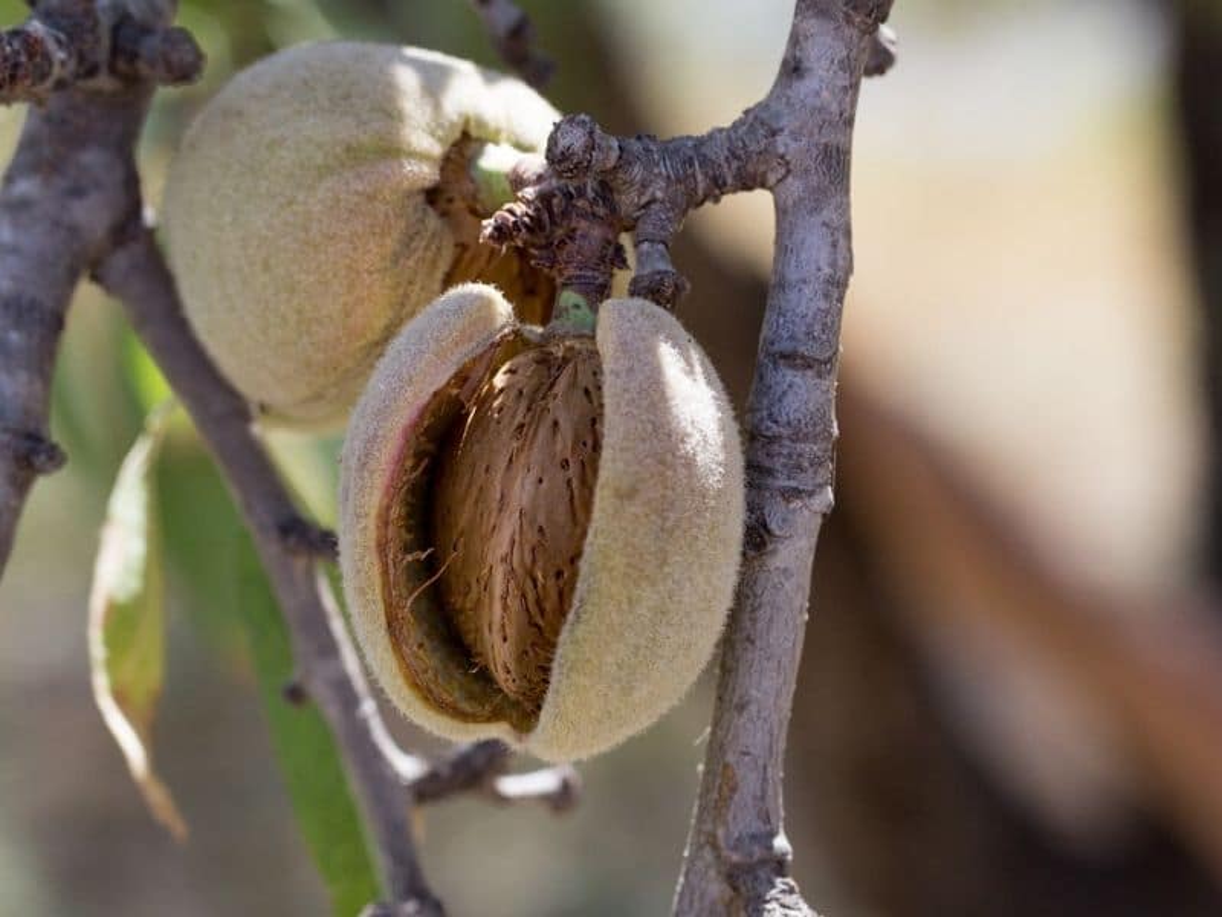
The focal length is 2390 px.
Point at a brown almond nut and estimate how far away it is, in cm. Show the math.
Position in the image: (541, 523)
Endpoints: (536, 752), (550, 330)
Span in pixels = sqrt((550 - 536)^2 + (752 - 330)^2) = 422 px
Real span ≈ 3.4 cm
Depth = focal length * real span / span in pixels = 2390 * 3.4 / 422 = 19.3 cm
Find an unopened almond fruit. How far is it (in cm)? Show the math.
Position in the image: (338, 213)
Endpoints: (213, 356), (469, 63)
Span in pixels = sqrt((469 - 213)^2 + (356 - 63)^2) = 389 px
Real span ≈ 3.7 cm
Depth = focal length * real span / span in pixels = 2390 * 3.7 / 389 = 22.7 cm
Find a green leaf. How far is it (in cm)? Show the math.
Position in the image: (132, 619)
Endpoints: (150, 414), (177, 839)
Span in pixels = sqrt((177 - 150)^2 + (839 - 414)^2) = 426 px
Real span ≈ 4.7 cm
Depth = focal length * real span / span in pixels = 2390 * 4.7 / 426 = 26.4 cm
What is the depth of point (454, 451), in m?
0.20
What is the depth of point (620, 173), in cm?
19.2
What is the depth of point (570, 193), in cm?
19.5
